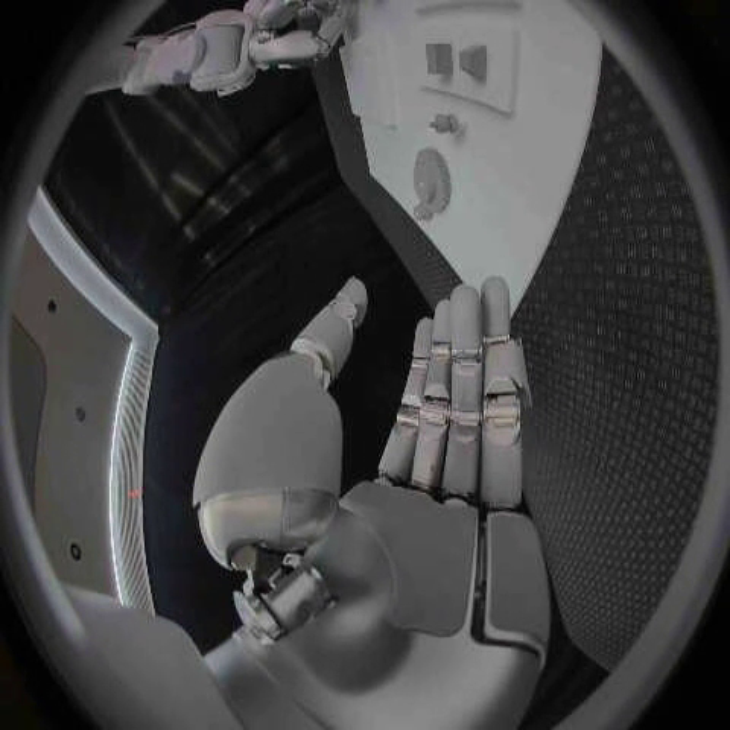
### Estimate the distance from the camera to the surface at (272,145).
95.3 cm

### Does the camera see the surface at (367,259) from a shorter distance than the surface at (250,251)?
yes

### Give the depth of the surface at (212,265) relative to the camera.
136.8 cm

